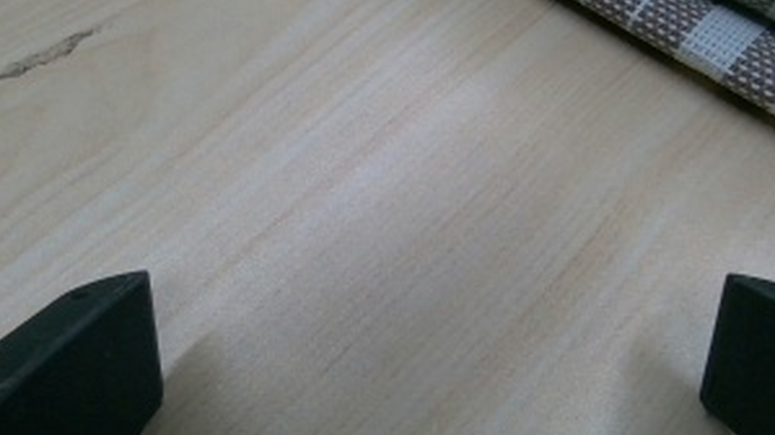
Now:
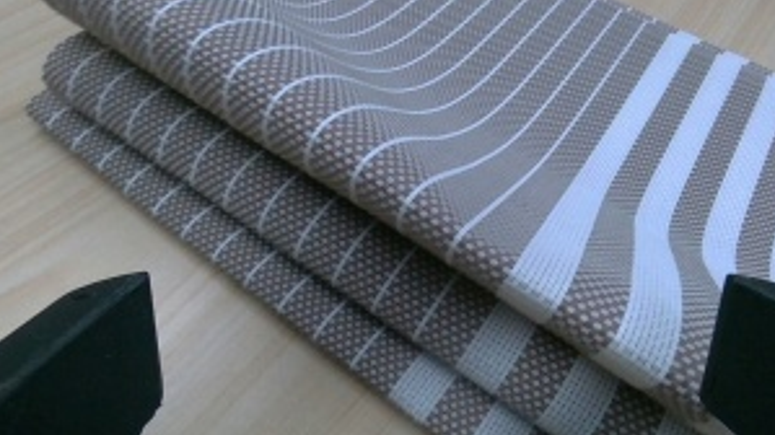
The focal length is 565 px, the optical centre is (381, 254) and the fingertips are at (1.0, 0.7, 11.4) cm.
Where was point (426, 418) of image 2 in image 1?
[730, 68]
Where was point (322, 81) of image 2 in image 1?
out of view
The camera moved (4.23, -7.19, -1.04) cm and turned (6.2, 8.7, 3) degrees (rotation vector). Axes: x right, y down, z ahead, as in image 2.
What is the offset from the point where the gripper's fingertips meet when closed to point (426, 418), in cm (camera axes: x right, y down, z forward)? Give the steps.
Match in image 1: (730, 68)
Lens distortion: small
Without the rotation = (730, 68) rotated by (-6.2, -8.7, -3) degrees = (606, 131)
Parallax in y = 131 - 418 = -287 px
Pixels from centre = 131 - 254 = -123 px
Depth = (focal length * move down - pixels from centre * move ahead) / parallax = (565 * (-7.19) - (-123) * (-1.04)) / (-287) = (-4062.35 - 127.92) / (-287) = -4190.27 / (-287) = 14.6 cm
Right of the camera = (x - centre x) * depth / focal length = (426 - 381) * 14.6 / 565 = 1.2 cm
Down from the camera = (y - centre y) * depth / focal length = (418 - 254) * 14.6 / 565 = 4.2 cm
From the fingertips = (right, down, depth) - fingertips = (1.2, 4.2, 14.6) - (1.0, 0.7, 11.4) = (0.2, 3.5, 3.2) cm
Is that point where the fingertips would close? no
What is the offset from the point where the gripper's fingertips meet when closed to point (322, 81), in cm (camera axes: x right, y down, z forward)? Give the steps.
Match in image 1: out of view, so can't triangulate
Depth by eye: about 13.8 cm
Right of the camera = (x - centre x) * depth / focal length = (322 - 381) * 13.8 / 565 = -1.4 cm
Down from the camera = (y - centre y) * depth / focal length = (81 - 254) * 13.8 / 565 = -4.2 cm
From the fingertips = (right, down, depth) - fingertips = (-1.4, -4.2, 13.8) - (1.0, 0.7, 11.4) = (-2.4, -4.9, 2.4) cm
Is that point where the fingertips would close? no
